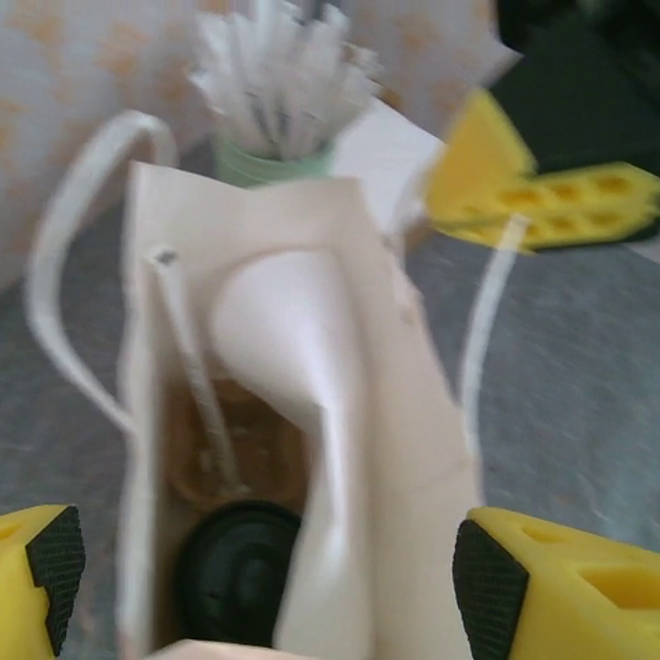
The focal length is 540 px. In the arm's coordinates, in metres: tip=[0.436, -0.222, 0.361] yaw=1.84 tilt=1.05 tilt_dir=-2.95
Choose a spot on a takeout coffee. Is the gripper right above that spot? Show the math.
Takeout coffee: pixel (234, 579)
Spot straight below the gripper: (220, 638)
Offset right in the image ~ 0.007 m
Offset up in the image ~ 0.028 m
Image right, in the arm's axes = (cos(yaw), sin(yaw)) = (cos(1.84), sin(1.84)) = (-0.266, 0.964)
Image up, in the arm's axes = (-sin(yaw), cos(yaw)) = (-0.964, -0.266)
Move = offset right * image right + offset up * image up = 0.007 * (-0.266, 0.964) + 0.028 * (-0.964, -0.266) = (-0.029, -0.001) m
New position = tip + move = (0.436, -0.222) + (-0.029, -0.001) = (0.407, -0.223) m
Distance to move = sqrt((-0.029)**2 + (-0.001)**2) = 0.029 m
Lined up (within 0.02 m)? 0.029 >= 0.02, so no
